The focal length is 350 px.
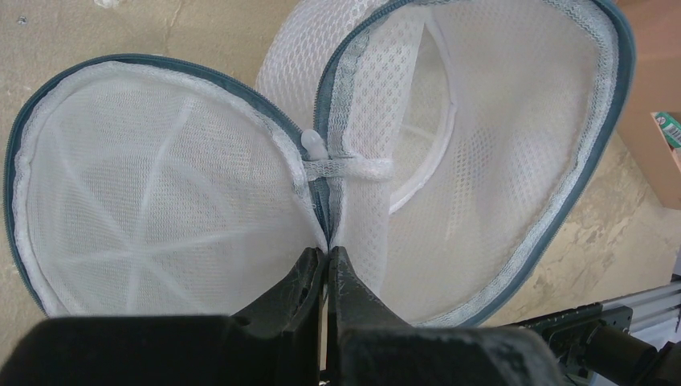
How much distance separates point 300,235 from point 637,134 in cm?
44.3

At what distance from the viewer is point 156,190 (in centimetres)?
14.4

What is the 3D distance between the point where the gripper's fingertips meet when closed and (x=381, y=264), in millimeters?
23

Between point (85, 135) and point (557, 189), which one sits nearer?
point (85, 135)

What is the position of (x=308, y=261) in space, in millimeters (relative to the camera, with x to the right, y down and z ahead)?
(-13, 22, 119)

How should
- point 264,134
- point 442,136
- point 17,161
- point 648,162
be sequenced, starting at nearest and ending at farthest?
1. point 264,134
2. point 17,161
3. point 442,136
4. point 648,162

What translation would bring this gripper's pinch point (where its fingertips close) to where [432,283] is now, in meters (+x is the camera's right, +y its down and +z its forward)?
(0.055, 0.023, 0.040)

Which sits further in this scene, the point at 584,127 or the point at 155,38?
the point at 155,38

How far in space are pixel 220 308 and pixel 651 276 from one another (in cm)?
66.5

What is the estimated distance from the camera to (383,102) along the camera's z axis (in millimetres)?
134

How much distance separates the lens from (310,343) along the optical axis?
86mm

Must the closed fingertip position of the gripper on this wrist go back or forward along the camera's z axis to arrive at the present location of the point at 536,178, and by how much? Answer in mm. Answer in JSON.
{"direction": "forward", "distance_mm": 26}

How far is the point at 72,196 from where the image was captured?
0.499ft

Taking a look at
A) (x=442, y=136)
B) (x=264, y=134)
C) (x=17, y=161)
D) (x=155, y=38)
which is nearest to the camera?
(x=264, y=134)

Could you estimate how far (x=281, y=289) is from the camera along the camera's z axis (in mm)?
95

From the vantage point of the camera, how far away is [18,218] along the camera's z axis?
0.530ft

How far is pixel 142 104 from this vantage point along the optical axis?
139mm

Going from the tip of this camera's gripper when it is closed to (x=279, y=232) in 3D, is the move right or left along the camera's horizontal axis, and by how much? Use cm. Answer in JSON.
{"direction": "left", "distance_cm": 2.0}

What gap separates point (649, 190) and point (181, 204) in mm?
592

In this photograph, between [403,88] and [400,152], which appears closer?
[403,88]

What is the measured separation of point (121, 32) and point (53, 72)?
37 mm

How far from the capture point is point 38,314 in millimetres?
184

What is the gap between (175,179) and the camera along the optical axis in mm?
142

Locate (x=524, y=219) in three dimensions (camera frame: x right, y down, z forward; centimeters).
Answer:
(9.1, 1.1, 17.6)

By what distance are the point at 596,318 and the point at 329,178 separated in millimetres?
496

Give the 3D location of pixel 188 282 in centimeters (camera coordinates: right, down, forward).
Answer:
(-6.9, 3.8, 15.2)

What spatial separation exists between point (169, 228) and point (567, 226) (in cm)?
42.1
